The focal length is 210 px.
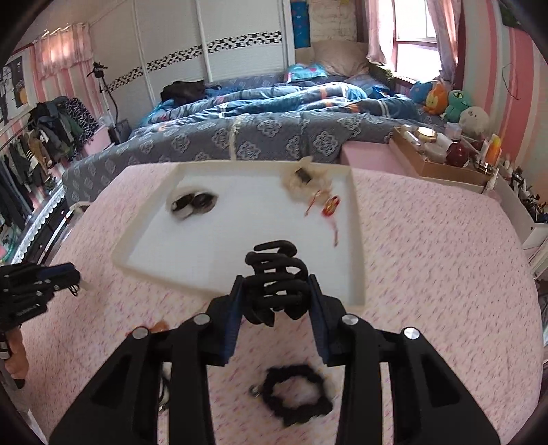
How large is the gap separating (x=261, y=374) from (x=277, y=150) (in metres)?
0.69

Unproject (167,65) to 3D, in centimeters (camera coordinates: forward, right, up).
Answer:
(193.2, -142.7, 211.8)

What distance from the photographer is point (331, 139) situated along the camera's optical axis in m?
0.65

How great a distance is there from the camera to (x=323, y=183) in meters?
0.31

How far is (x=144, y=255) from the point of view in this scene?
0.27 meters

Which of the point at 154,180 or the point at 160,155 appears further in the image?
the point at 160,155

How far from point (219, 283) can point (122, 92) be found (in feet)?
11.83

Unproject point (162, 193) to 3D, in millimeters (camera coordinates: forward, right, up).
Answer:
(346, -206, 57)

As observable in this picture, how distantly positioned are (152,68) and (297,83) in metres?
2.04

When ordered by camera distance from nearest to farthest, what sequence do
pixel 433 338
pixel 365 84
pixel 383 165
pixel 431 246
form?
pixel 433 338 → pixel 431 246 → pixel 383 165 → pixel 365 84

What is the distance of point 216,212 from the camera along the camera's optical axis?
32.2 cm

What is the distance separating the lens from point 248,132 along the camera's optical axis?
26.80 inches

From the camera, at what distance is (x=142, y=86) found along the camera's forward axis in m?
2.08

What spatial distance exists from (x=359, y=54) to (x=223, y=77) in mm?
1636

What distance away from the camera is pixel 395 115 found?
0.74 meters

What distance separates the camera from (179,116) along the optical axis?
55.72 inches

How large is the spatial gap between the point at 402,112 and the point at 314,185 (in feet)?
2.69

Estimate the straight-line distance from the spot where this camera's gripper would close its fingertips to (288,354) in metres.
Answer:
0.10

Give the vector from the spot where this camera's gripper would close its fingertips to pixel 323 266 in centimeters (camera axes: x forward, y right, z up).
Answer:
(11.4, 5.7, -1.2)

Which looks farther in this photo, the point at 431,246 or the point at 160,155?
the point at 160,155

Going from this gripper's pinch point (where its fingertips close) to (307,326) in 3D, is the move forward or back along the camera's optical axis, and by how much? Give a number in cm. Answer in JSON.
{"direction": "forward", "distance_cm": 6.8}

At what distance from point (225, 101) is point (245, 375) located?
159.6 centimetres

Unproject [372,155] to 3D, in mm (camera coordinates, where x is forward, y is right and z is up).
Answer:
(583, 304, 215)

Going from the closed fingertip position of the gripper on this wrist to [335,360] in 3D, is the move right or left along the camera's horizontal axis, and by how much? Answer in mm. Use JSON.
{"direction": "right", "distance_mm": 21}

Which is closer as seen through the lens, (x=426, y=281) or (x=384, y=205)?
(x=426, y=281)

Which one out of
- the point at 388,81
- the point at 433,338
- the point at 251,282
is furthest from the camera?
the point at 388,81

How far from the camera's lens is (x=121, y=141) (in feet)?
7.63
